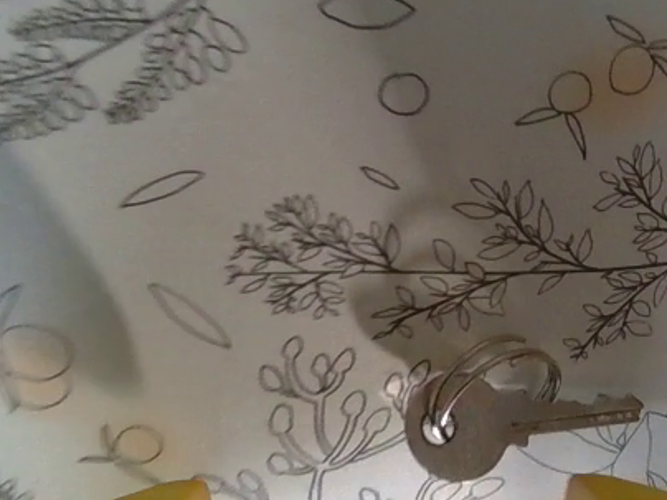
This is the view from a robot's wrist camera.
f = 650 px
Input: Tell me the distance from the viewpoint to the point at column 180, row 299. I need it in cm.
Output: about 9.0 centimeters
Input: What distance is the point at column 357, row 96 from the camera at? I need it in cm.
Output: about 8.2 centimeters
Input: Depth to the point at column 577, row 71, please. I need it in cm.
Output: about 8.4 centimeters
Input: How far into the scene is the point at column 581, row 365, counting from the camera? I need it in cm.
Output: about 10.2 centimeters
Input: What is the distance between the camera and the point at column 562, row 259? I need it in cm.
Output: about 9.4 centimeters
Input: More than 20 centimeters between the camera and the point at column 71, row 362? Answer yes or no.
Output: no
